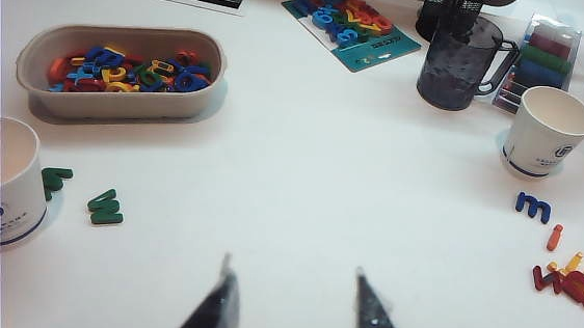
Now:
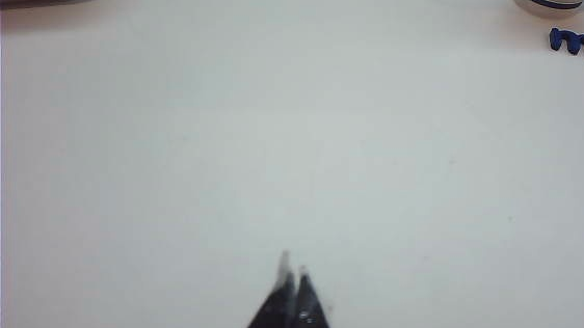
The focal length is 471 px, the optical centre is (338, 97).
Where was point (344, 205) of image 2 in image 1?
[341, 318]
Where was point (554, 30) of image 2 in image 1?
[521, 194]
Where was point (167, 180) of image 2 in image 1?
[237, 281]
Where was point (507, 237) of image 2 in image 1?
out of view
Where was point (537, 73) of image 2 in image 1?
[498, 231]
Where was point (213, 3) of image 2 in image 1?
[279, 134]
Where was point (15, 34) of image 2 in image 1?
[150, 147]
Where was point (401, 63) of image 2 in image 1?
[401, 208]
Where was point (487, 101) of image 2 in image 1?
[454, 250]
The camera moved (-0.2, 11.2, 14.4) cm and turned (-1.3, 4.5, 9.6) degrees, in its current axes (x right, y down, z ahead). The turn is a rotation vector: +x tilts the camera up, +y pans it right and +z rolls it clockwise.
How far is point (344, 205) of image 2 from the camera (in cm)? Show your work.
Match in image 1: (341, 318)
Lens distortion: small
With the camera's turn undone = (341, 318) rotated by (1.3, -4.5, -9.6) degrees = (340, 305)
Disparity in y = 305 - 205 = 100 px
Pixels from centre = 305 - 97 = 208 px
Depth = (focal length * move down - pixels from centre * move ahead) / disparity = (471 * 11.2 - 208 * 14.4) / 100 = (5275.2 - 2995.2) / 100 = 2280 / 100 = 22.8 cm
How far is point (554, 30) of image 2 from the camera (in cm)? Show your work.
Match in image 1: (521, 194)
Lens distortion: small
With the camera's turn undone = (521, 194) rotated by (1.3, -4.5, -9.6) degrees = (491, 153)
Disparity in y = 153 - 30 = 123 px
Pixels from centre = 153 - 97 = 56 px
Depth = (focal length * move down - pixels from centre * move ahead) / disparity = (471 * 11.2 - 56 * 14.4) / 123 = (5275.2 - 806.4) / 123 = 4468.8 / 123 = 36.3 cm
